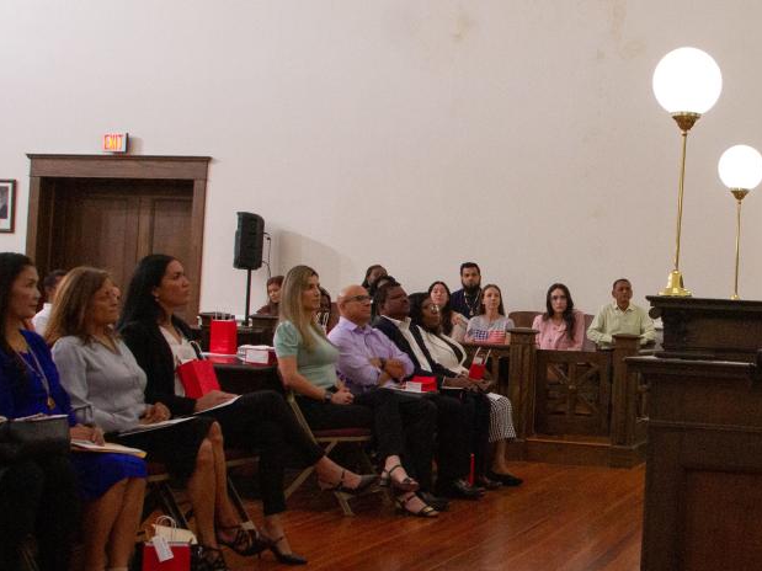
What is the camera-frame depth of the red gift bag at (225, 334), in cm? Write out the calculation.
Edges: (223, 319), (223, 355)
Real size across the line of sight ≈ 18.1 cm
Size in pixels = 355 − 319 = 36 px
Focal length ≈ 1170 px
Distance from the camera = focal length × real size / size in pixels = 1170 × 18.1 / 36 = 588.2 cm
